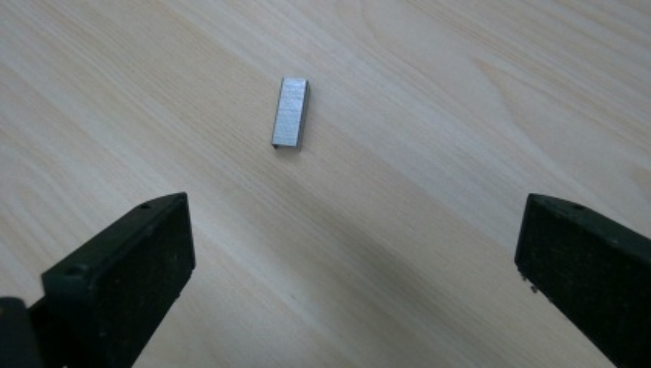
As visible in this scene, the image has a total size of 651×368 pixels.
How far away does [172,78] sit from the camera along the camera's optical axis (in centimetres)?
17.7

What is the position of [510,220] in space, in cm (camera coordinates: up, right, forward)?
(-1.7, 8.5, 15.1)

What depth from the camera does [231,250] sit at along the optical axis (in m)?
0.158

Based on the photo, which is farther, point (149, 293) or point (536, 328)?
point (536, 328)

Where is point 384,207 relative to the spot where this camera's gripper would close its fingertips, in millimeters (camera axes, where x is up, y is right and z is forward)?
(-5, 19, 44)

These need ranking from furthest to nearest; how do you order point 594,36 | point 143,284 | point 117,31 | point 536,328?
point 117,31 > point 594,36 > point 536,328 > point 143,284

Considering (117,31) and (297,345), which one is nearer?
(297,345)

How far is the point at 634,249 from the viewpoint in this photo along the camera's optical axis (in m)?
0.060

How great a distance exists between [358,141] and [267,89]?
0.179ft

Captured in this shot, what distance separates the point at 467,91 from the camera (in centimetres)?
16.4

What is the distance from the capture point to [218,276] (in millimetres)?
156

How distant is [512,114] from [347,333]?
129mm

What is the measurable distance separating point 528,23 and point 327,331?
0.591 ft

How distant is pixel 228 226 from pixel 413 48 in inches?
5.08

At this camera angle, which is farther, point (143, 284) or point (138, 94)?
point (138, 94)

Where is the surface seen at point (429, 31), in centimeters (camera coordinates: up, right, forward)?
(7.9, 5.4, 17.1)

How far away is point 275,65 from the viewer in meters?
0.175

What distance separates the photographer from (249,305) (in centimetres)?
15.3

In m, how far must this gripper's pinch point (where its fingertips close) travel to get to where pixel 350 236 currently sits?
0.047

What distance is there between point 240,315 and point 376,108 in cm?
11.8

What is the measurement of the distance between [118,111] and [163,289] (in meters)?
0.138

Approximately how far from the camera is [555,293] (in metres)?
0.077

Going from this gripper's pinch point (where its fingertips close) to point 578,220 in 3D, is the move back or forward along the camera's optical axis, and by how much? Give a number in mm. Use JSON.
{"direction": "back", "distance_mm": 42}

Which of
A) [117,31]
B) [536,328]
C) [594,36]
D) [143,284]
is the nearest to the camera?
[143,284]

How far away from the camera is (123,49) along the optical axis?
18.3 centimetres

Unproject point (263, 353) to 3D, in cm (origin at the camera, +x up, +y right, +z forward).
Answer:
(-7.6, -2.8, 14.9)

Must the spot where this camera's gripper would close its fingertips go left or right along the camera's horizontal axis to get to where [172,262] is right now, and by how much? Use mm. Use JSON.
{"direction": "left", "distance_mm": 46}
